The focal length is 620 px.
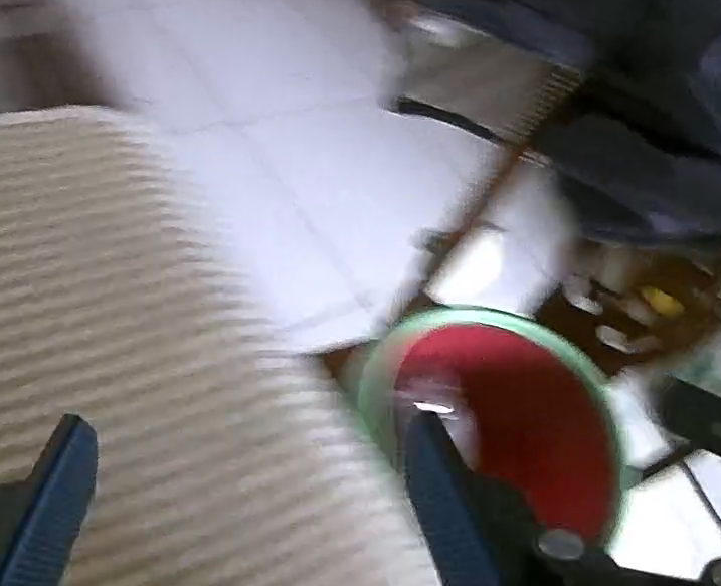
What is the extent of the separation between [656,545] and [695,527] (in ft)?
0.619

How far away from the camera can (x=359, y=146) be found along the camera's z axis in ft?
5.511

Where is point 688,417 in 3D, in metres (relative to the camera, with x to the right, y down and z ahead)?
(0.120, 0.045, 0.199)

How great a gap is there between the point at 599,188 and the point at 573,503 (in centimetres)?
27.8

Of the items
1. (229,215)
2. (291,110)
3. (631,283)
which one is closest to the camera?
(631,283)

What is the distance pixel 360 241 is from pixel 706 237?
102.1 centimetres

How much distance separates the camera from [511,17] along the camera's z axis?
516 millimetres

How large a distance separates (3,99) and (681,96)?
50.2 centimetres

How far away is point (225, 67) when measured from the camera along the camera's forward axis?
167.3 cm

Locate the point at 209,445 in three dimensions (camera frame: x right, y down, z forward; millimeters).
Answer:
(-63, 66, 255)

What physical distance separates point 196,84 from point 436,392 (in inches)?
53.37

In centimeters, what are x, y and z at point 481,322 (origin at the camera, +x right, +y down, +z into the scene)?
(9.7, 2.3, 48.7)

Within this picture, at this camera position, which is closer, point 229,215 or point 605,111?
point 605,111

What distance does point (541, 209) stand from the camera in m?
1.826

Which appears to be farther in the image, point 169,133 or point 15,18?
point 169,133

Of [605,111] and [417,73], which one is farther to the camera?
[417,73]

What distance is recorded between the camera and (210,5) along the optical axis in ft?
6.074

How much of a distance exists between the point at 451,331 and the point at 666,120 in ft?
0.848

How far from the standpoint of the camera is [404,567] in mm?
258

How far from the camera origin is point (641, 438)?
146.0 centimetres

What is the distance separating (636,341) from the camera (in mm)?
594

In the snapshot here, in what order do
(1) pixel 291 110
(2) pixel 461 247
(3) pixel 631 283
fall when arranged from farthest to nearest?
(1) pixel 291 110 > (2) pixel 461 247 > (3) pixel 631 283

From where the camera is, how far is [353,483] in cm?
27.3
